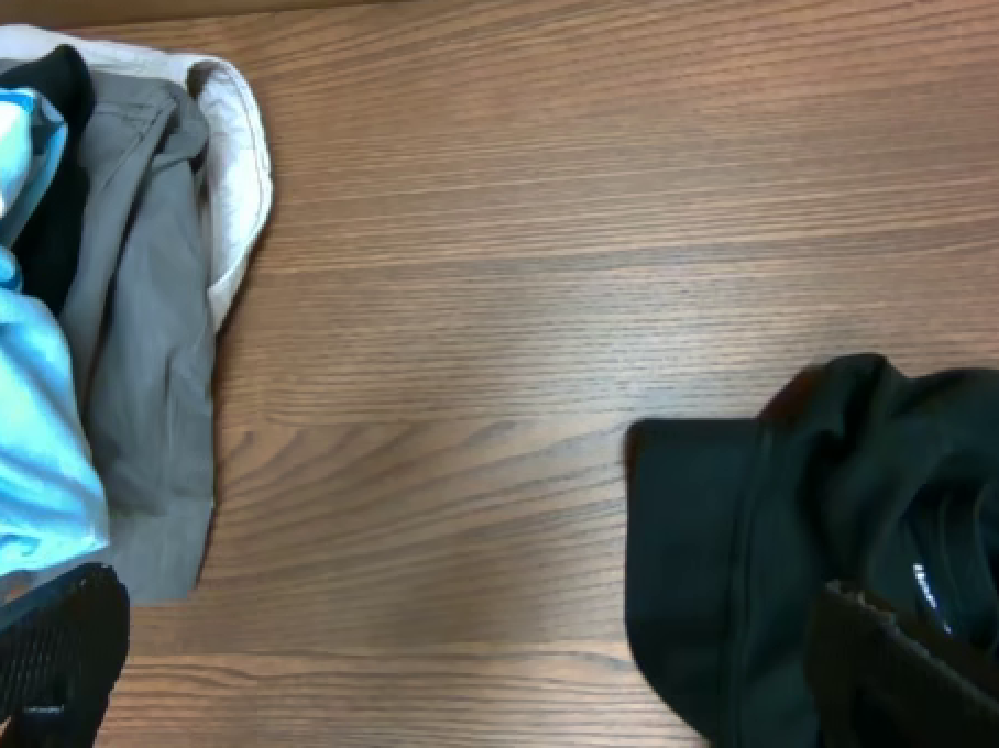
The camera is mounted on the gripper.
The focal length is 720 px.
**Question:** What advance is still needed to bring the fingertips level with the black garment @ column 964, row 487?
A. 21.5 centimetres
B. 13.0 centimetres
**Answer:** A

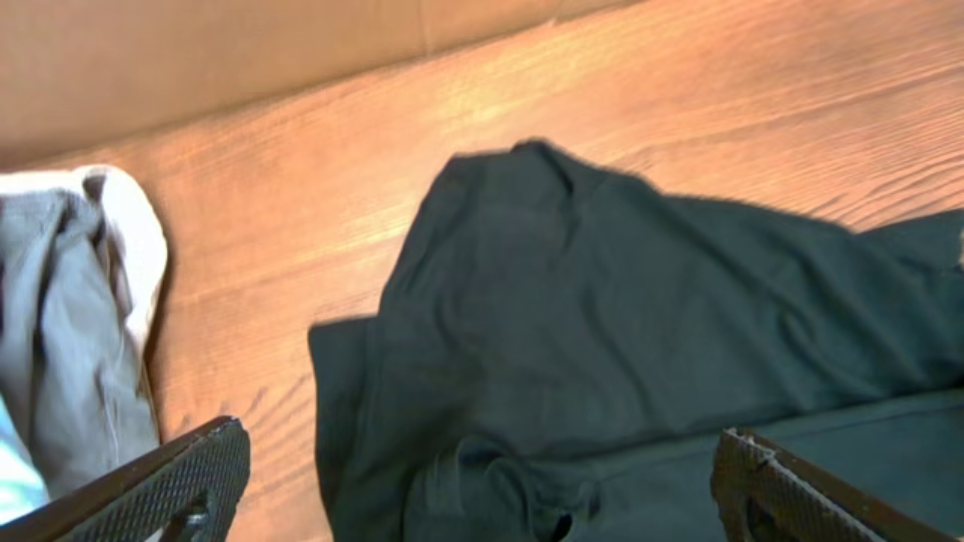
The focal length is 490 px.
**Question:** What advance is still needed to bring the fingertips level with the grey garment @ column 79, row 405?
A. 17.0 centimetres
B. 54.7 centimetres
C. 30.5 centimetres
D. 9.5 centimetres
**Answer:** A

